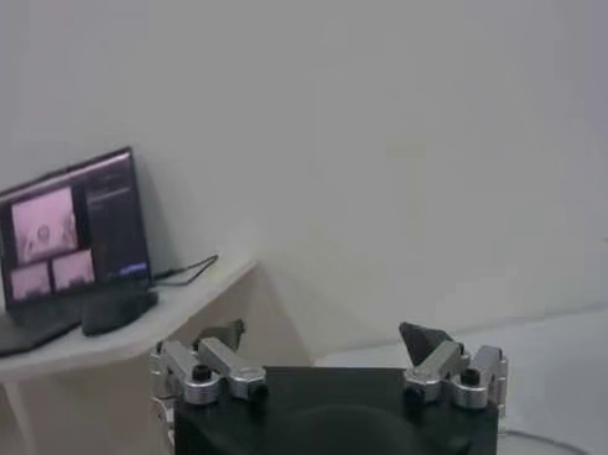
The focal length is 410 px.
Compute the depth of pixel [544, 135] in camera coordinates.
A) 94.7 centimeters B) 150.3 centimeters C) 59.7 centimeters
C
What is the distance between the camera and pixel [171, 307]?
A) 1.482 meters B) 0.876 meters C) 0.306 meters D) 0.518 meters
D
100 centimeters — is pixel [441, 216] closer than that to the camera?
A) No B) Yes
B
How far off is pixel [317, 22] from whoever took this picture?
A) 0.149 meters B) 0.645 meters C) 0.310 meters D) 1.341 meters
B
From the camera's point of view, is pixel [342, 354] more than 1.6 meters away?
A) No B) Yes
A
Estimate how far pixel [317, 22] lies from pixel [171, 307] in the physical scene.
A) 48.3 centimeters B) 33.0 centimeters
A
